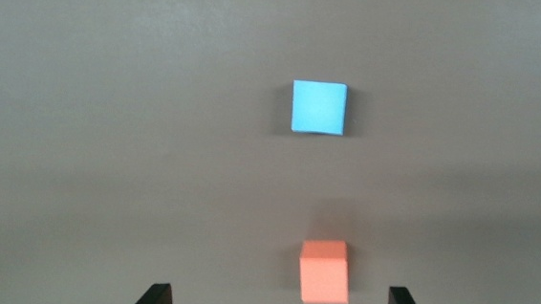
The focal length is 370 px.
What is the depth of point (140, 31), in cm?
49.1
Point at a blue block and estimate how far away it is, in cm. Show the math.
Pixel: (319, 105)
Edges: (292, 105), (346, 110)
Apparent size = √((346 − 292)² + (110 − 105)²) = 54 px
Actual size ≈ 6.6 cm
Distance = focal length × actual size ÷ apparent size = 370 × 6.6 ÷ 54 = 45.2 cm
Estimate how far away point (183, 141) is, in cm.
51.9
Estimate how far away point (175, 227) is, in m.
0.548
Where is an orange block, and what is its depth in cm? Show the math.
Pixel: (324, 271)
Edges: (299, 272), (348, 272)
Apparent size = 348 − 299 = 49 px
Actual size ≈ 6.4 cm
Distance = focal length × actual size ÷ apparent size = 370 × 6.4 ÷ 49 = 48.3 cm
